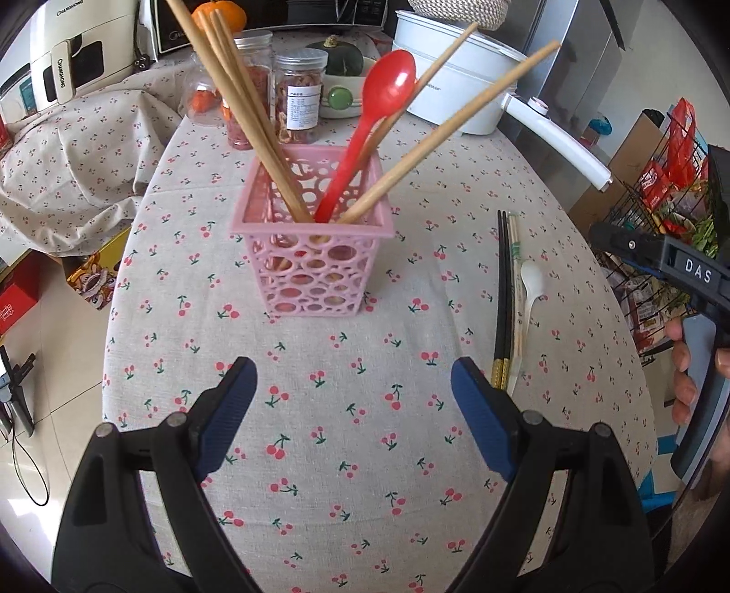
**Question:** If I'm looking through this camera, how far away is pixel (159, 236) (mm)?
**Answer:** Close to 220mm.

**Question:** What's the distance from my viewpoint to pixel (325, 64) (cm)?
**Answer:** I'd estimate 23.4cm.

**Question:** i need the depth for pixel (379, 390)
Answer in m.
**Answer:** It's 0.186m away.

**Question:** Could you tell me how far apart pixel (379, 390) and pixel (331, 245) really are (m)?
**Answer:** 0.108m

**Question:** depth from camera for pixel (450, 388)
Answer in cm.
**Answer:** Close to 19.1cm.

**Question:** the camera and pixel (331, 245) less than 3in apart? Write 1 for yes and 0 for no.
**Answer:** 0

